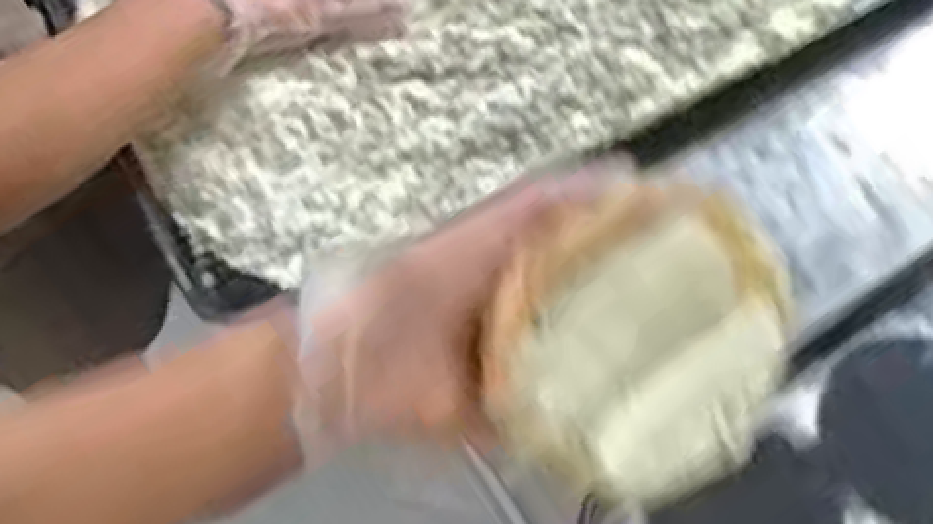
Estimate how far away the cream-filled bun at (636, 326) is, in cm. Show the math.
Edges: (640, 181), (640, 511)
Real span ≈ 13.6 cm
Span in the image = 511 - 181 = 330 px
Focal length ≈ 1250 px
Distance = focal length * real span / span in the image = 1250 * 13.6 / 330 = 51.5 cm
